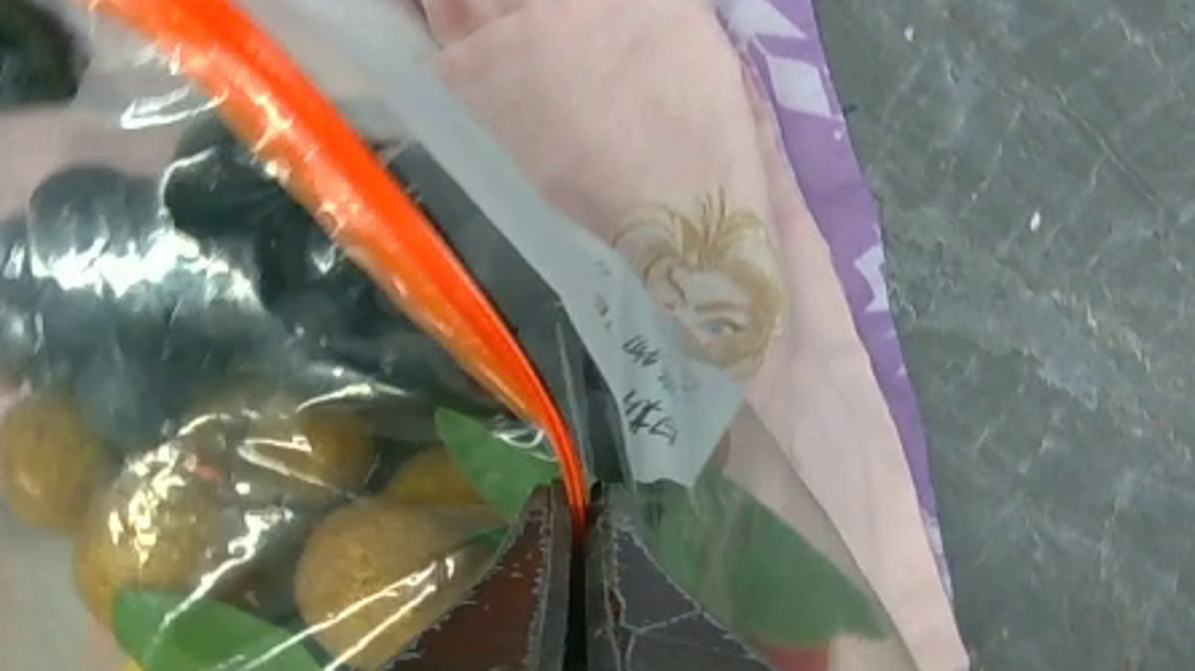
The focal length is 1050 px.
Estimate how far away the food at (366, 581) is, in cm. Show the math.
Physical size ≈ 2.8 cm
Edges: (309, 631), (445, 513)
Size in pixels = sqrt((445 - 309)^2 + (631 - 513)^2) = 180 px
Depth = focal length * physical size / size in pixels = 1050 * 2.8 / 180 = 16.3 cm
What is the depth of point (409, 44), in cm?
33.1
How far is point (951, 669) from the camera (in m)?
0.301
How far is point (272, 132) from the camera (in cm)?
13.8
